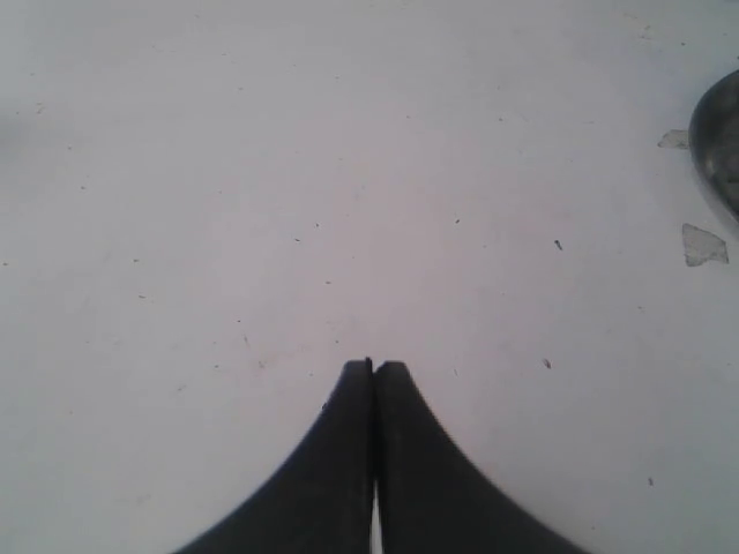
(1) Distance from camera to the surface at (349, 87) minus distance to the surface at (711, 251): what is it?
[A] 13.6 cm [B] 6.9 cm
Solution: A
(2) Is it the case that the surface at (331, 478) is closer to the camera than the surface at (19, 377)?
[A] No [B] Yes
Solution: B
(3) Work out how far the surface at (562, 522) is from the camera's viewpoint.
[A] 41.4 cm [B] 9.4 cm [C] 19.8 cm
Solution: C
